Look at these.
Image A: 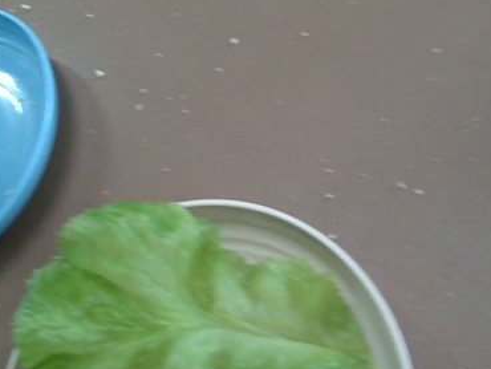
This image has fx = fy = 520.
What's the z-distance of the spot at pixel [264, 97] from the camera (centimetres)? Roughly 30.4 centimeters.
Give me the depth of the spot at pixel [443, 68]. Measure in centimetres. Roughly 27.7 centimeters.
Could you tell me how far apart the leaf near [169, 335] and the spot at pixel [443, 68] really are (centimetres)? Roughly 19.8 centimeters.
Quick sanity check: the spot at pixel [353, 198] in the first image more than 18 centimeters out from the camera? Yes.
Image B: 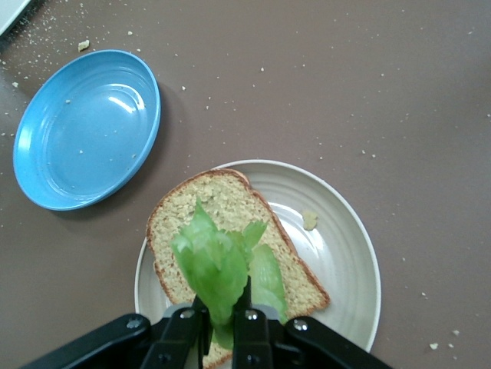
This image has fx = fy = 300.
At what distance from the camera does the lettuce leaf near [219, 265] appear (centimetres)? Roughly 11.4 centimeters.
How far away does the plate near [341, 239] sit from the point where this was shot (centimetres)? Roughly 23.7 centimeters.
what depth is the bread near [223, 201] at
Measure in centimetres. Roughly 24.9 centimeters.
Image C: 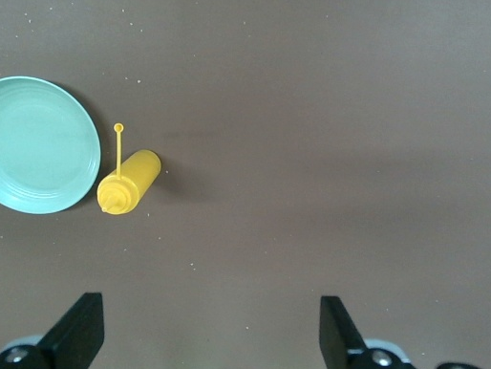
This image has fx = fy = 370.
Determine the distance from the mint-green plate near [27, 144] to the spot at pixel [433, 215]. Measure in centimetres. Roughly 62.7 centimeters.
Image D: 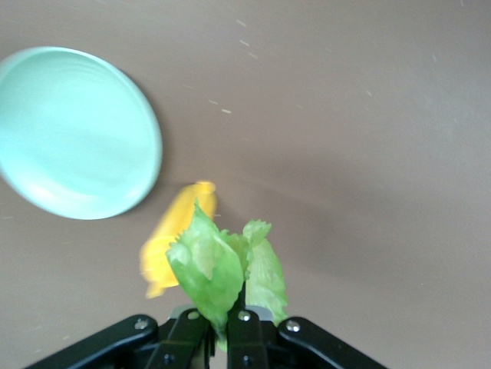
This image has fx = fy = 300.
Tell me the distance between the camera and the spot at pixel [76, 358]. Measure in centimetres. Roughly 9.3 centimeters.
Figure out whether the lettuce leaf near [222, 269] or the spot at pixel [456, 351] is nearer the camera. The lettuce leaf near [222, 269].
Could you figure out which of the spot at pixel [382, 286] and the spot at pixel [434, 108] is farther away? The spot at pixel [382, 286].
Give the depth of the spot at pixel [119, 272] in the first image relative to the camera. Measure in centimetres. Roughly 23.3 centimeters.
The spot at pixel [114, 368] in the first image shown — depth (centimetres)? Roughly 22.0 centimeters.
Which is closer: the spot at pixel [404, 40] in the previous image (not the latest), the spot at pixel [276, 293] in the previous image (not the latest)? The spot at pixel [404, 40] in the previous image (not the latest).
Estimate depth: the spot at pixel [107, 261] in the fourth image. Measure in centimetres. Roughly 42.4 centimeters.
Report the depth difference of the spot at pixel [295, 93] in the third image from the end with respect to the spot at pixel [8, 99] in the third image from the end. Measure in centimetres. Roughly -13.5 centimeters.
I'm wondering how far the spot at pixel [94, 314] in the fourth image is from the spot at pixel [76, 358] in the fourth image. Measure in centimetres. Roughly 43.4 centimeters.
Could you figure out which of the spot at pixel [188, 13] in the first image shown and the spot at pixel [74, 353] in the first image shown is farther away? The spot at pixel [188, 13] in the first image shown.
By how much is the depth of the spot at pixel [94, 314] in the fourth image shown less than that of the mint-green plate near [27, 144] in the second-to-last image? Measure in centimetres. 7.3 centimeters.
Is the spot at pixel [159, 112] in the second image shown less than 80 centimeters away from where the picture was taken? Yes.
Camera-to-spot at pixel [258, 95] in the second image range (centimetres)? Roughly 31.2 centimeters.
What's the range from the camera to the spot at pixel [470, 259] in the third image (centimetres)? Roughly 61.3 centimeters.
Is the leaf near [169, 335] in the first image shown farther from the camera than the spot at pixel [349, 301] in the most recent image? No.
